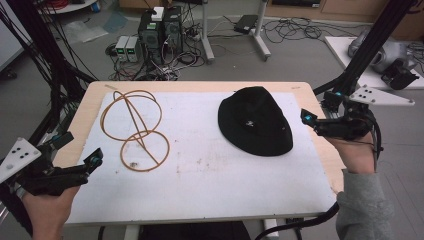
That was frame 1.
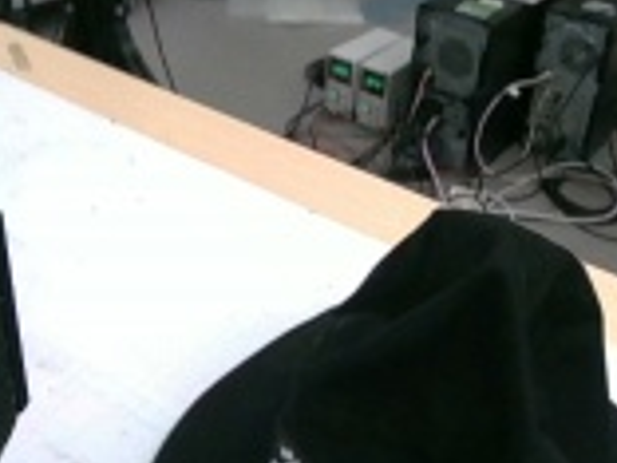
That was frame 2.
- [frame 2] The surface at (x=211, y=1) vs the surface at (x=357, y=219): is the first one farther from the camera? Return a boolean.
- true
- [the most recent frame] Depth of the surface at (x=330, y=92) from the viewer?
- about 2.1 m
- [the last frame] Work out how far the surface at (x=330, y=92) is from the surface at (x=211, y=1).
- about 0.8 m
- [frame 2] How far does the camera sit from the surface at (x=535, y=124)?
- about 1.9 m
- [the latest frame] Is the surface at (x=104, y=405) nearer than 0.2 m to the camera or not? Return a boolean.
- false
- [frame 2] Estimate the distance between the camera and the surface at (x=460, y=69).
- about 1.7 m
